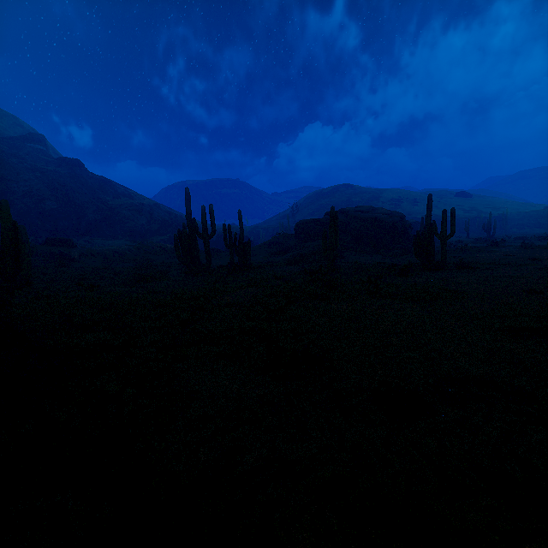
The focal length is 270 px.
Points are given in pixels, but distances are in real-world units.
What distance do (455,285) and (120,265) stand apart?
2489 centimetres

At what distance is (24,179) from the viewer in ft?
131

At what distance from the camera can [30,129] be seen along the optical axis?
72.3 metres

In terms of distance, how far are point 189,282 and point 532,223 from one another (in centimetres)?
7585

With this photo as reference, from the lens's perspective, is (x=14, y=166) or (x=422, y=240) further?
(x=14, y=166)

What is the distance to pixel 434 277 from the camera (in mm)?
11953

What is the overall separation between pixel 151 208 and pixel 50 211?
49.4ft

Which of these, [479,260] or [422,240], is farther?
[479,260]

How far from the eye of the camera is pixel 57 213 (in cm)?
3850

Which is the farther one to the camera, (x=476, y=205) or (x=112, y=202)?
(x=476, y=205)

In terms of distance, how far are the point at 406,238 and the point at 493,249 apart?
22.0ft

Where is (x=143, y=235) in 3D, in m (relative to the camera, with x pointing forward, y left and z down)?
(43.69, 20.82, -6.21)

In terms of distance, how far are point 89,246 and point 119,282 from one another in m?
24.9

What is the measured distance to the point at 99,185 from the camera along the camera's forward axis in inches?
1983

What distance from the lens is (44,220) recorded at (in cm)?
3638

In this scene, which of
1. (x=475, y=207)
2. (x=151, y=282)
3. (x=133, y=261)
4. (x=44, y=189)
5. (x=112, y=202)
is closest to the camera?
(x=151, y=282)

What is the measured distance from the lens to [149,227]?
147ft

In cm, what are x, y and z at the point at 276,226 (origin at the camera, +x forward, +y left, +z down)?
(6912, -76, -1199)

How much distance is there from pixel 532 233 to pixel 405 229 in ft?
130

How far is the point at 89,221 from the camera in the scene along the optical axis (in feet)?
133

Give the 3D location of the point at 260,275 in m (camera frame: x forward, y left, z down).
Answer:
(14.47, 0.70, 0.07)

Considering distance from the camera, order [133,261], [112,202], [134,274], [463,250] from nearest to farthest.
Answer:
[134,274] < [463,250] < [133,261] < [112,202]

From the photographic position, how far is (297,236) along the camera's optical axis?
28.5m
